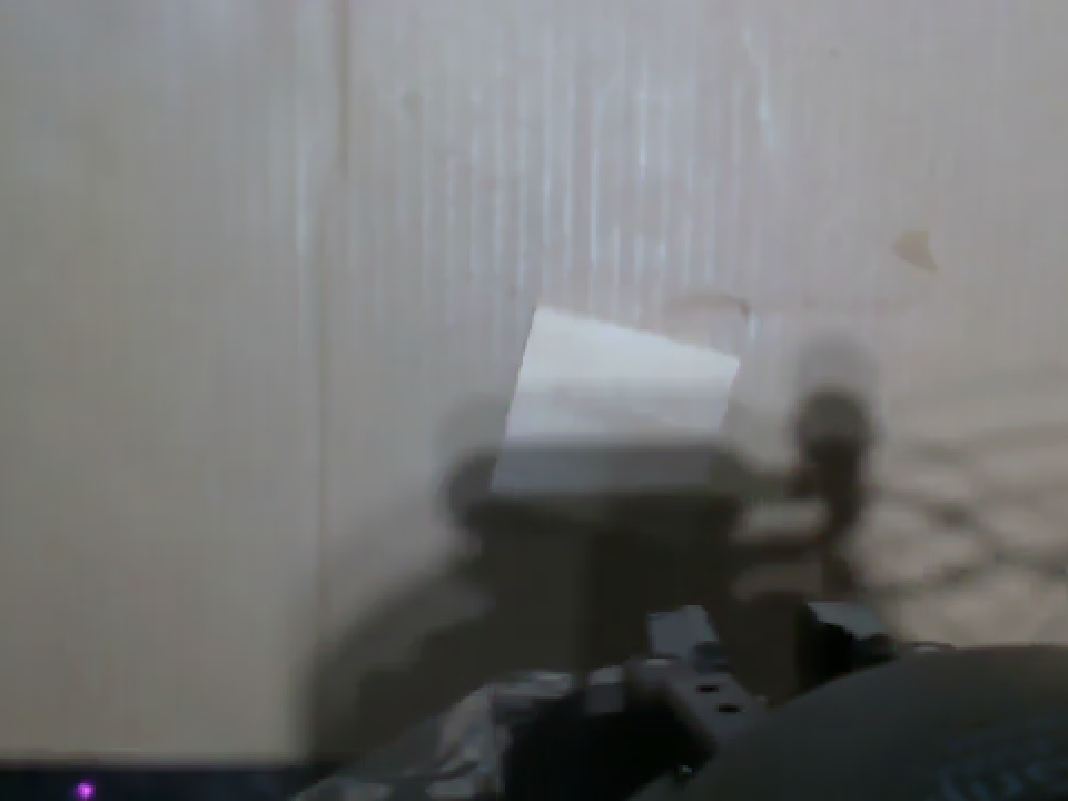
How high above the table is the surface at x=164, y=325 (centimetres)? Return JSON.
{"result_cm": 0.0}
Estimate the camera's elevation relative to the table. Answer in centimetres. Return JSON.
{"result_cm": 35.9}
